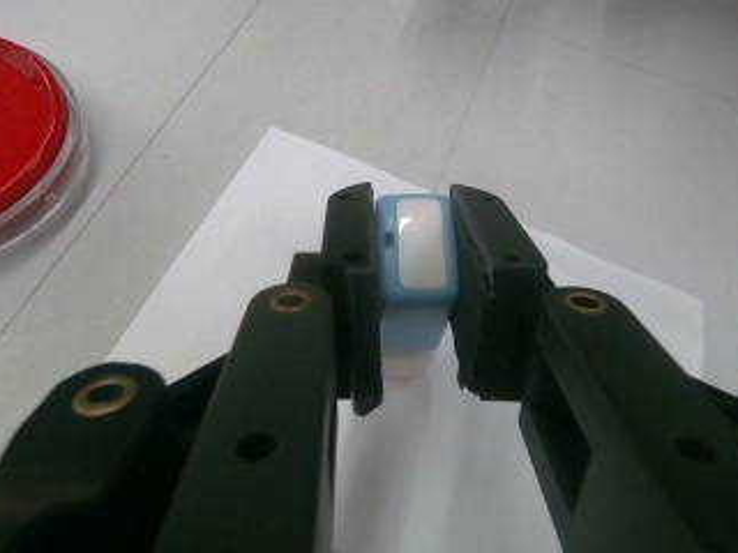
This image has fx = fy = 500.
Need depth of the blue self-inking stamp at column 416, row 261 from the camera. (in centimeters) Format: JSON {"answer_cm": 10.1}
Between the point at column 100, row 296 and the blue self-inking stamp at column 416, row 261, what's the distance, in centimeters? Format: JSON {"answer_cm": 9.2}
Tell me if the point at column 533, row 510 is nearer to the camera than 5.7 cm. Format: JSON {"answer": false}
